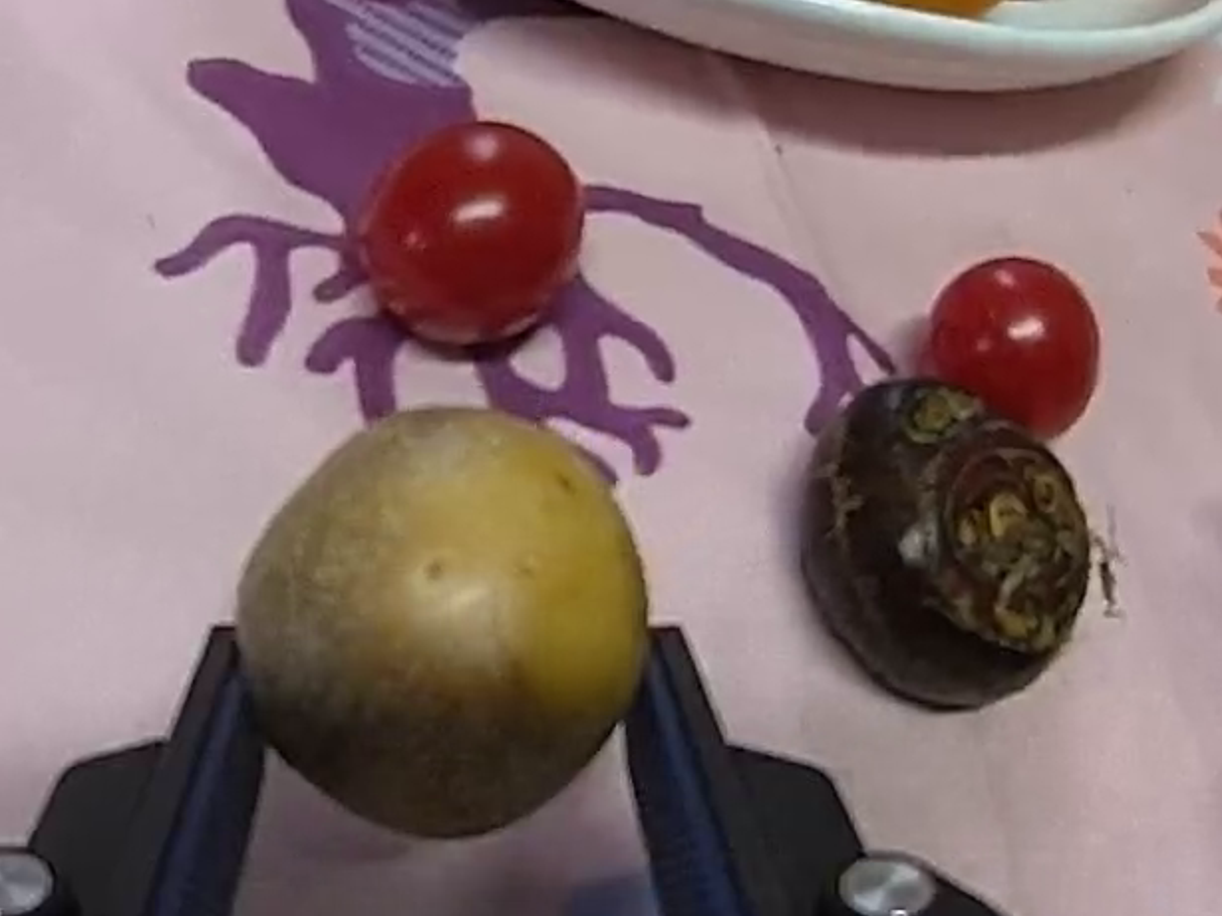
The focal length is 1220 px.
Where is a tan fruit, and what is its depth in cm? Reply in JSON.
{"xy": [444, 618], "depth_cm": 10.2}
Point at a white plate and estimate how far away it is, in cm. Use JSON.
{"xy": [1139, 38], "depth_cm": 18.8}
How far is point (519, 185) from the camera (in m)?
0.164
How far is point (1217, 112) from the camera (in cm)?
23.5
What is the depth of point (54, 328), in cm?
16.9
